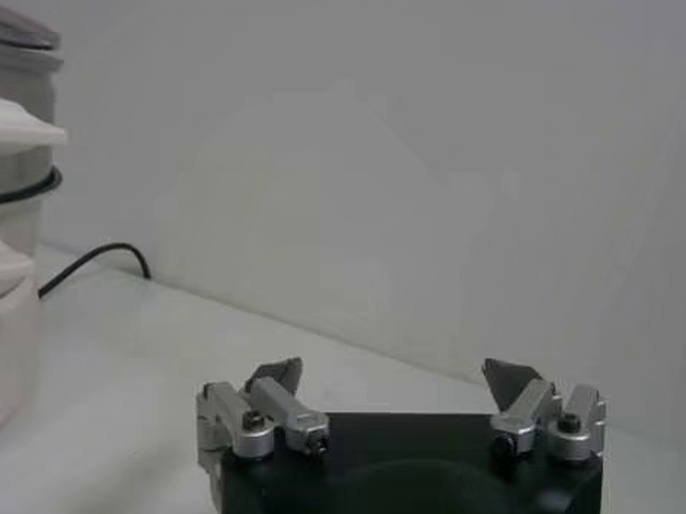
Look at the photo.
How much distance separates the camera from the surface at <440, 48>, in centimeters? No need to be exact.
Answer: 43 cm.
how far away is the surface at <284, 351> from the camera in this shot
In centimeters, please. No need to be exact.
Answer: 47 cm.
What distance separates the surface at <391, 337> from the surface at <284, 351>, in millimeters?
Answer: 111 mm.
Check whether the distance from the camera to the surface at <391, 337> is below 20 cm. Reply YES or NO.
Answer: NO.
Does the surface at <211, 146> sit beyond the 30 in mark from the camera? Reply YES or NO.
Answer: NO.
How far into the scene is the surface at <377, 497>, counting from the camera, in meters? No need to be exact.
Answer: 0.12 m.
